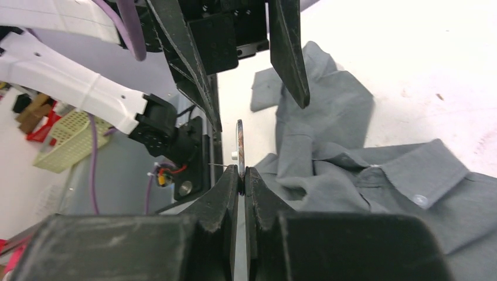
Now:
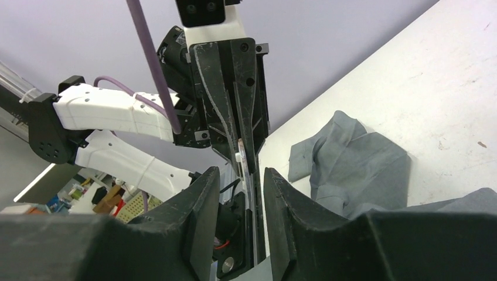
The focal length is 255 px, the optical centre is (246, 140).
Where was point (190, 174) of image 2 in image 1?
[145, 96]
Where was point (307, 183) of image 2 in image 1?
[272, 116]
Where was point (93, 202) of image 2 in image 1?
[14, 110]
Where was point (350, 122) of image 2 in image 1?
[323, 56]
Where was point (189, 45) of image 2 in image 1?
out of view
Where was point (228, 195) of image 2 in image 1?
[184, 119]
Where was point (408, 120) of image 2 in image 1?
[378, 62]
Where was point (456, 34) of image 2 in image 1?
out of view
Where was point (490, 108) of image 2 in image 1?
[455, 61]
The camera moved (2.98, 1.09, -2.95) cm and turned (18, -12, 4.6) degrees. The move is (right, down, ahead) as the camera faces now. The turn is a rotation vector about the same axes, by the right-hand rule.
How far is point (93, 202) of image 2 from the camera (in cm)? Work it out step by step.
Match in image 1: (14, 110)
Lens distortion: small
Without the rotation = (14, 110) rotated by (-18, 12, -4.6) degrees = (95, 204)
Disparity in x = 95 - 93 = 2 px, too small to triangulate
Estimated depth ~ 255.9 cm
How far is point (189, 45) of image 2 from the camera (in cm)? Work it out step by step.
Match in image 1: out of view, so can't triangulate
Estimated depth ~ 24.2 cm
